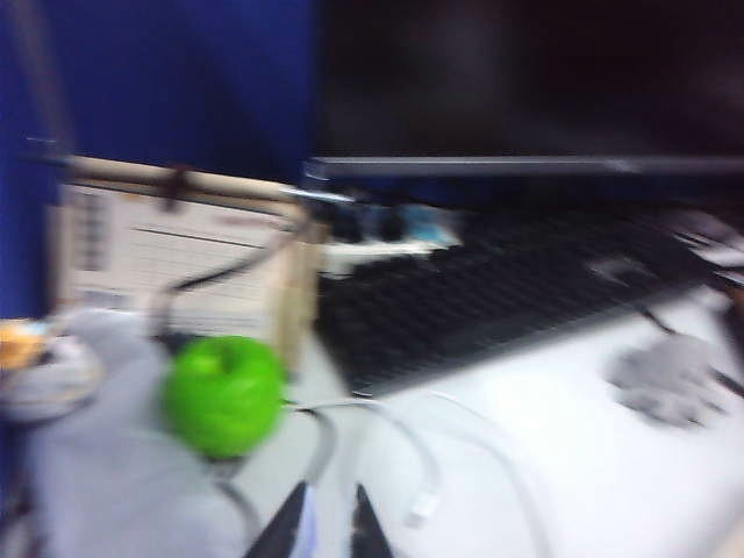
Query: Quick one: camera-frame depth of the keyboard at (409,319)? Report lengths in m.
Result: 0.463 metres.
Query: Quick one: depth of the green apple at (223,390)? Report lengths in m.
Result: 0.334 metres.
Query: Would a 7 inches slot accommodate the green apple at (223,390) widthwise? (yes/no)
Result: Yes.
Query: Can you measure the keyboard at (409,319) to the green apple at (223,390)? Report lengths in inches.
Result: Around 7.2 inches.
